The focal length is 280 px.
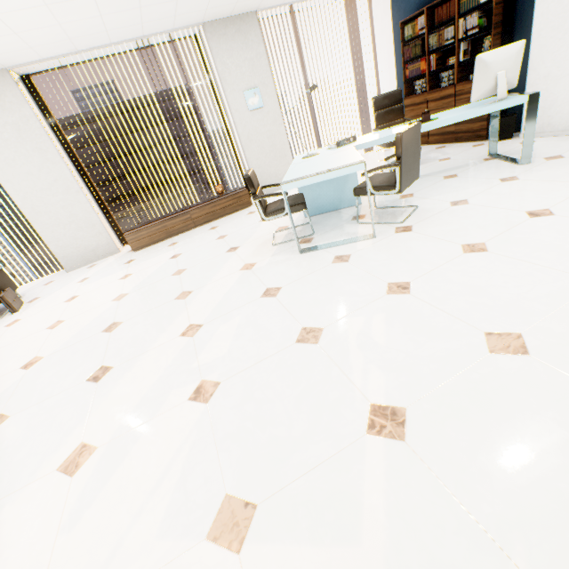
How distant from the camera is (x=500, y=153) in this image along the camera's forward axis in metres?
4.09

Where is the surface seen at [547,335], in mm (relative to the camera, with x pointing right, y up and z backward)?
(1301, -253, -1409)

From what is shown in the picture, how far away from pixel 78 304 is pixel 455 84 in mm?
6866

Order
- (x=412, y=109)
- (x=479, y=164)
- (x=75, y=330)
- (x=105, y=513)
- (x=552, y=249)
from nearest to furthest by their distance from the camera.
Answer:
1. (x=105, y=513)
2. (x=552, y=249)
3. (x=75, y=330)
4. (x=479, y=164)
5. (x=412, y=109)

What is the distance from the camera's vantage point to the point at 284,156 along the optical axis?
241 inches

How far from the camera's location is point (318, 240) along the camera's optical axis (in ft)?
10.7

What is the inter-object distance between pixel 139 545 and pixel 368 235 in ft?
9.22

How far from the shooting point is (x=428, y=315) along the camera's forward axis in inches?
69.2

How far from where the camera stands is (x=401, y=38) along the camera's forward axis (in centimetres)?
548

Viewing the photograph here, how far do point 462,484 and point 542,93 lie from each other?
5408mm

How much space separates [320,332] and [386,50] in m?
7.53

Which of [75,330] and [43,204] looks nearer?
[75,330]

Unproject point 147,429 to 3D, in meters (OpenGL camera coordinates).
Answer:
(-0.78, -0.83, -1.62)

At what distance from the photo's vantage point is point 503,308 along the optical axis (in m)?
1.64

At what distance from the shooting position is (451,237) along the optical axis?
2473mm

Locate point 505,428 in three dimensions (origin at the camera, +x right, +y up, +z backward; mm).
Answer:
(866, -566, -1115)

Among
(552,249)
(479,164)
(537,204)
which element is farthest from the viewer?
(479,164)

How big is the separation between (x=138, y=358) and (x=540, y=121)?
6010 millimetres

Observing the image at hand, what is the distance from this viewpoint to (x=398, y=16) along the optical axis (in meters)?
5.77

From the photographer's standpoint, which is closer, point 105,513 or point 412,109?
point 105,513

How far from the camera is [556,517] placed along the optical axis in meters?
0.87

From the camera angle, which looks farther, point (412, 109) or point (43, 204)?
point (412, 109)

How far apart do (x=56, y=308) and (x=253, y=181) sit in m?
3.13
